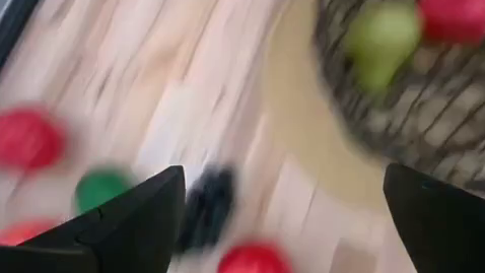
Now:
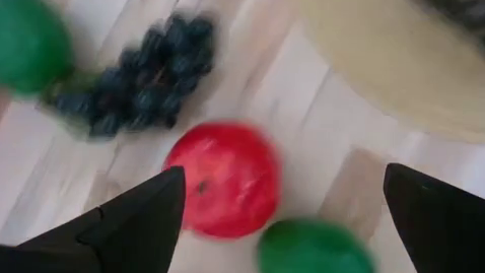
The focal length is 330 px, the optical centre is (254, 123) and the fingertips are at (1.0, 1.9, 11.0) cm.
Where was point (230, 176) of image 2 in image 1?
out of view
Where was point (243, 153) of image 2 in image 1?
[264, 262]
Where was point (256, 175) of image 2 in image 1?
out of view
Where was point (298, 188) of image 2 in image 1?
out of view
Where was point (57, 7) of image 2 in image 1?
[124, 172]
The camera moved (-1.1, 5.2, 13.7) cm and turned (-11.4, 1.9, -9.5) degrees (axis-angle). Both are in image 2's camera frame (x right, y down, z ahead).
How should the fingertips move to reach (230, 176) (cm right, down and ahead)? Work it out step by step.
In image 1: out of view, so can't triangulate
Estimated depth ≈ 19.7 cm
Right of the camera = (x - centre x) * depth / focal length = (230 - 254) * 19.7 / 330 = -1.4 cm
Down from the camera = (y - centre y) * depth / focal length = (176 - 123) * 19.7 / 330 = 3.2 cm
Offset = (right, down, depth) - fingertips = (-1.4, 3.2, 19.7) - (1.0, 1.9, 11.0) = (-2.4, 1.3, 8.7) cm
Is that point where the fingertips would close? no
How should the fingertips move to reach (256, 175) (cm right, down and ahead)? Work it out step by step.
In image 1: out of view, so can't triangulate
Estimated depth ≈ 20.2 cm
Right of the camera = (x - centre x) * depth / focal length = (256 - 254) * 20.2 / 330 = 0.1 cm
Down from the camera = (y - centre y) * depth / focal length = (175 - 123) * 20.2 / 330 = 3.2 cm
Offset = (right, down, depth) - fingertips = (0.1, 3.2, 20.2) - (1.0, 1.9, 11.0) = (-0.9, 1.3, 9.2) cm
Is that point where the fingertips would close? no
